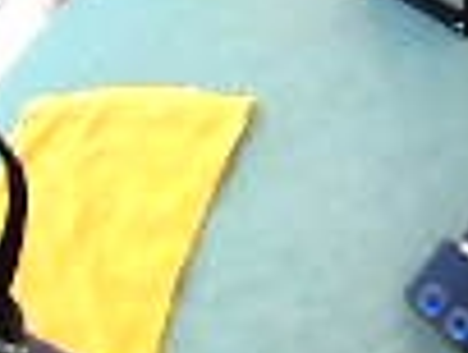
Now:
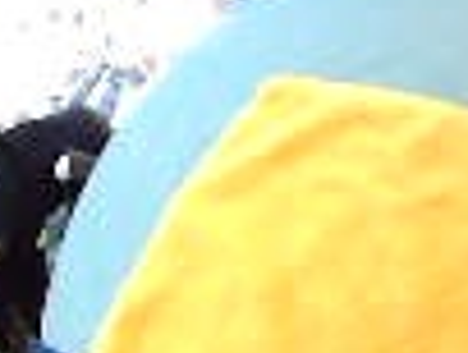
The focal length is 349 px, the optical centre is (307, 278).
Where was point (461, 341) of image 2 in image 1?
[96, 230]
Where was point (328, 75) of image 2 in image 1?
[56, 93]
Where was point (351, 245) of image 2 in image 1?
[52, 198]
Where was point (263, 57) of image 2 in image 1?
[27, 88]
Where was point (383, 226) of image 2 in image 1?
[66, 181]
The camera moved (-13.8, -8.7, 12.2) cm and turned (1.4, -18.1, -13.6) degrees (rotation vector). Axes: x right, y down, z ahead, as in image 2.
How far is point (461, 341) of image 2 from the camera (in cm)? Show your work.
In image 1: (96, 230)
Lens distortion: too large to triangulate
Depth by eye ≈ 15.2 cm
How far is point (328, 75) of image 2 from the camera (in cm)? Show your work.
In image 1: (56, 93)
Lens distortion: too large to triangulate
Depth by eye ≈ 25.9 cm
